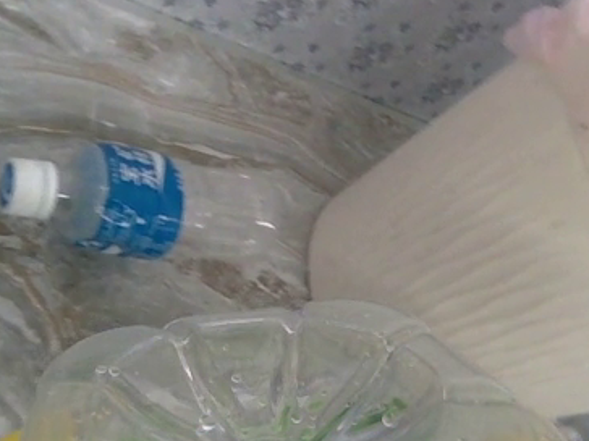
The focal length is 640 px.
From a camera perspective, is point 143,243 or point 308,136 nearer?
point 143,243

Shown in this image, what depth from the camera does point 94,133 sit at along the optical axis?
16.26 inches

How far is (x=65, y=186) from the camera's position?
330 mm

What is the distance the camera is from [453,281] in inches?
14.97

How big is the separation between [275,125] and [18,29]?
0.213m

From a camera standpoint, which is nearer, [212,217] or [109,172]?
[109,172]

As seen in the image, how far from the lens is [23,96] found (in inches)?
15.36

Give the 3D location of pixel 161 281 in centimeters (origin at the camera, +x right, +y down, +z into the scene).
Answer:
(-8.4, 3.8, 39.7)

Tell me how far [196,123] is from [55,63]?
0.108 meters

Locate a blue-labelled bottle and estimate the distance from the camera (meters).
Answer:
[115, 197], 0.331 meters

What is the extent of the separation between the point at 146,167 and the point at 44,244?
74 millimetres

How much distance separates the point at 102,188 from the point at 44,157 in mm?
75

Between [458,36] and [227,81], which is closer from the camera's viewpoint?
[227,81]

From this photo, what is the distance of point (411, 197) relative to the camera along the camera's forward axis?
1.355 ft

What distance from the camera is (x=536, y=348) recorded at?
358mm

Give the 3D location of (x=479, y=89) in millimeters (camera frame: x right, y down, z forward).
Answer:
(121, -85, 415)

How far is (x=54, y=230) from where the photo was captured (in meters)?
0.364

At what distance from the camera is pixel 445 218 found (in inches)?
15.12
